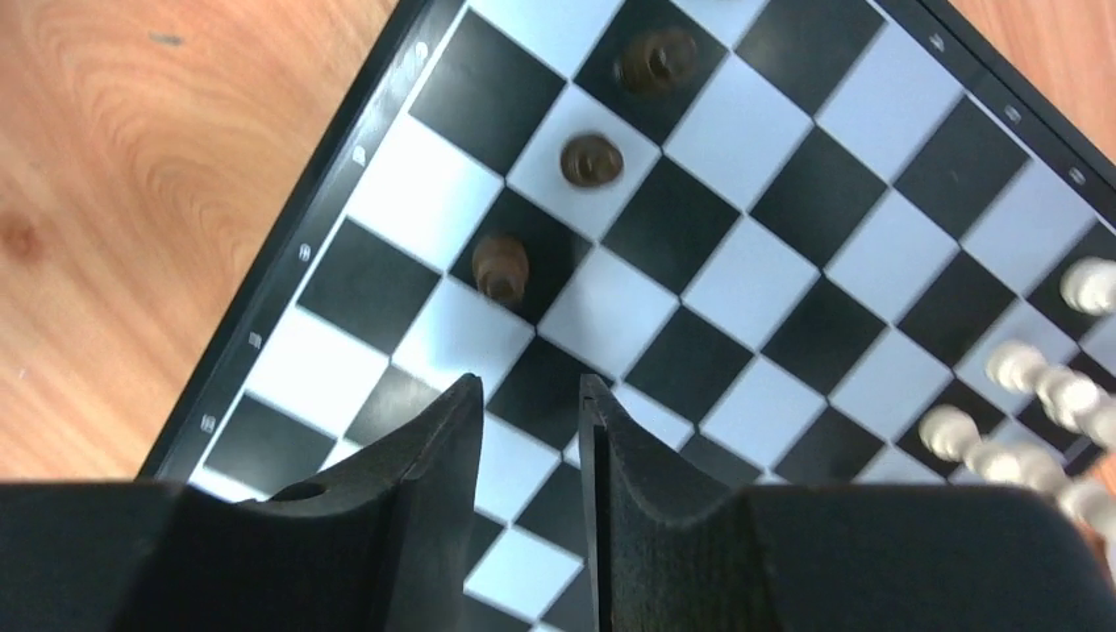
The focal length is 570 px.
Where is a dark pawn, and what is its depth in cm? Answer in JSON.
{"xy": [498, 256], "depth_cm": 14.8}
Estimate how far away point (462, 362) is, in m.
0.17
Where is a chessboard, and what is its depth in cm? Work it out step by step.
Position in the image: (753, 217)
Edge pixels: (225, 316), (1095, 316)
Apparent size = 1095 - 225 = 870 px
Physical size: about 27.6 cm
Distance from the camera = focal length * physical size / apparent size = 570 * 27.6 / 870 = 18.1 cm
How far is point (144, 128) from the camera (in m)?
0.16
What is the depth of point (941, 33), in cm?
15.5
